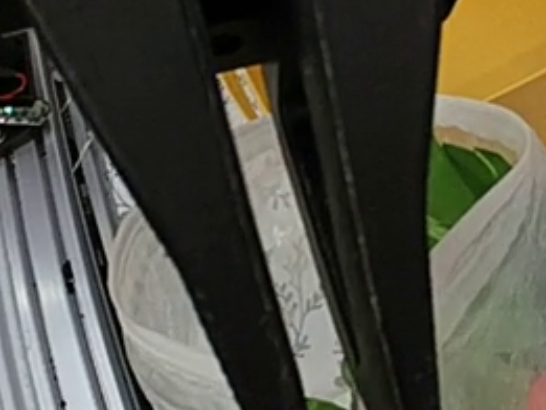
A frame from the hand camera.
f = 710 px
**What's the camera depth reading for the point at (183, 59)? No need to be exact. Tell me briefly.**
3 inches, roughly.

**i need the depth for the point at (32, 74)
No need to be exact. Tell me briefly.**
Roughly 23 inches from the viewpoint.

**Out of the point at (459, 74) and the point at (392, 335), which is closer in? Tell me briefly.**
The nearer one is the point at (392, 335).

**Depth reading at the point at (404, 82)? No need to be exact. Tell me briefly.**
Maybe 3 inches.

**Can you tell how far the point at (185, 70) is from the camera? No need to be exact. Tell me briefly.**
Depth: 3 inches.

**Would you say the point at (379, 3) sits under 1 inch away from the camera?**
no

